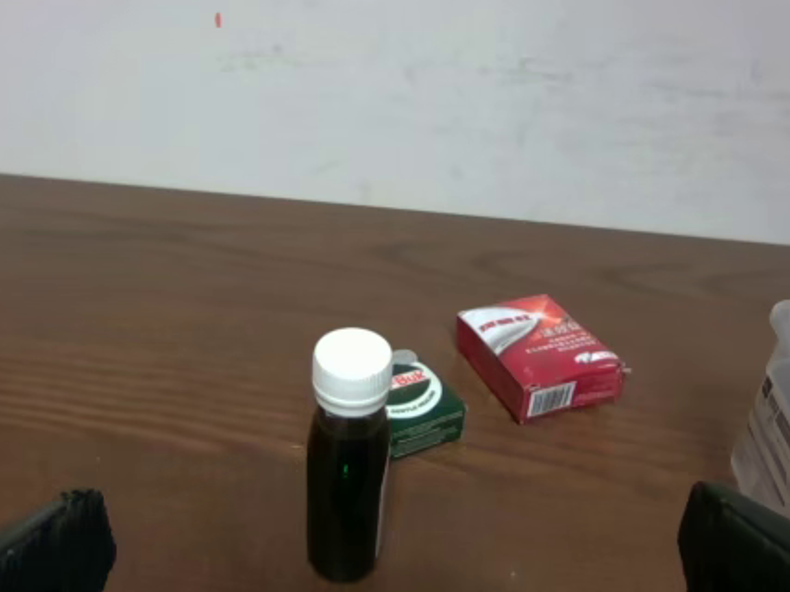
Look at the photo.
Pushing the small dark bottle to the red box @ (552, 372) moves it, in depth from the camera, farther
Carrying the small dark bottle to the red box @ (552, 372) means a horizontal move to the right in the frame.
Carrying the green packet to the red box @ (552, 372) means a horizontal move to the right in the frame.
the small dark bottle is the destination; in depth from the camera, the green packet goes closer
